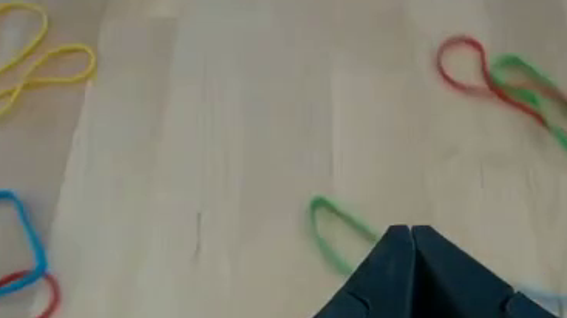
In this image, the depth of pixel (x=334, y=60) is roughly 0.286 m.
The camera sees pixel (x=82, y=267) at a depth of 0.250 m.
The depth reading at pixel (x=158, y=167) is 0.270 m.
